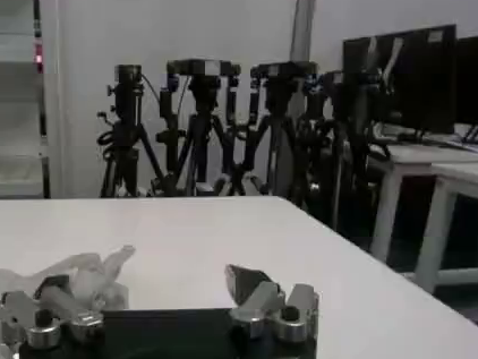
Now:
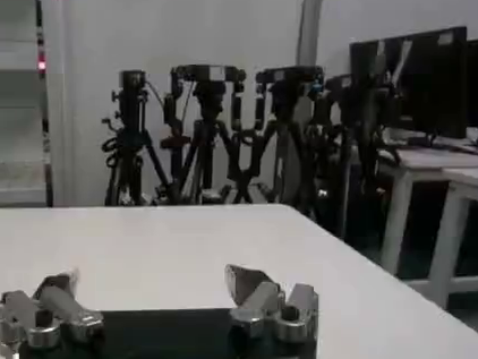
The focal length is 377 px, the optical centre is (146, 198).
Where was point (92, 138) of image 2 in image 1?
[88, 132]
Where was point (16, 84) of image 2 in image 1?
[11, 77]
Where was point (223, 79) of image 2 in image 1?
[218, 74]
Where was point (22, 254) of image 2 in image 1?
[22, 245]
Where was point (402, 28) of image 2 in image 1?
[393, 26]
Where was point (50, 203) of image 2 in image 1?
[47, 195]
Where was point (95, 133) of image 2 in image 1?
[91, 126]
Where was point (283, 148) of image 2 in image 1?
[277, 143]
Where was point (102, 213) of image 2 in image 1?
[98, 205]
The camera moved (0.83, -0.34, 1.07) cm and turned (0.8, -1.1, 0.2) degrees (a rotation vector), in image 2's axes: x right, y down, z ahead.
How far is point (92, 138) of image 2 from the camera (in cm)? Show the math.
Same point in image 1: (88, 132)
Lens distortion: small
Without the rotation = (88, 132) rotated by (-0.8, 1.1, -0.2) degrees = (95, 138)
Disparity in x = 95 − 92 = 3 px, too small to triangulate
Depth by eye ≈ 158.8 cm
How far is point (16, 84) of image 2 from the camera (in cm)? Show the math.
Same point in image 1: (11, 77)
Lens distortion: small
Without the rotation = (11, 77) rotated by (-0.8, 1.1, -0.2) degrees = (19, 84)
Disparity in x = 19 − 16 = 3 px, too small to triangulate
Depth by eye ≈ 133.1 cm
